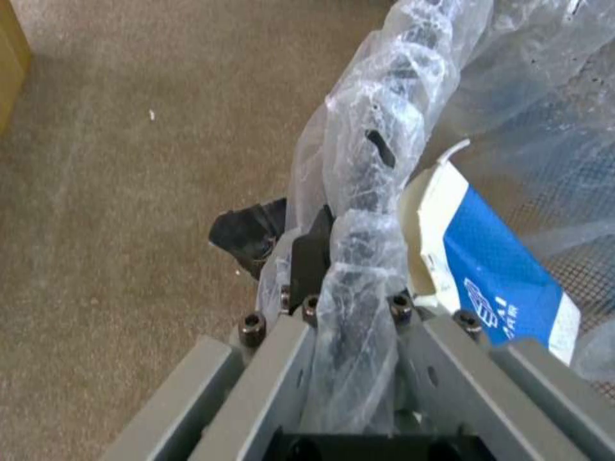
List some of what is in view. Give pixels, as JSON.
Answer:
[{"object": "blue-white carton", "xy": [493, 269]}]

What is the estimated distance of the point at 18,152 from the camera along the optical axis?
1.350ft

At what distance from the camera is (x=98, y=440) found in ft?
0.967

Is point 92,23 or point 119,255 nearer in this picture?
point 119,255

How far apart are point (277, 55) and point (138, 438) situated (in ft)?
2.026

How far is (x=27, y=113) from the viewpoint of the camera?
440 mm

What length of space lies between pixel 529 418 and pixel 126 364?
361 mm

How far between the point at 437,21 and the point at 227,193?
35.9 cm

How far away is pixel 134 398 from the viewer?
12.37 inches

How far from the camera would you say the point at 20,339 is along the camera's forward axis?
0.320 m

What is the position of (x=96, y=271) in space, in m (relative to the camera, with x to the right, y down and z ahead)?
(-0.243, 0.038, 0.362)

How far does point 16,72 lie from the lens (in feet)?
1.491

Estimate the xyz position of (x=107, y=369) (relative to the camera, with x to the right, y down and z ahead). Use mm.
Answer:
(-204, 109, 321)

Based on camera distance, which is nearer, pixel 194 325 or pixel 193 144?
pixel 194 325

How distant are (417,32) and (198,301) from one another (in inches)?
12.71

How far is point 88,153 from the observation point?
1.408 ft

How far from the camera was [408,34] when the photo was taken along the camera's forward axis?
0.123 m
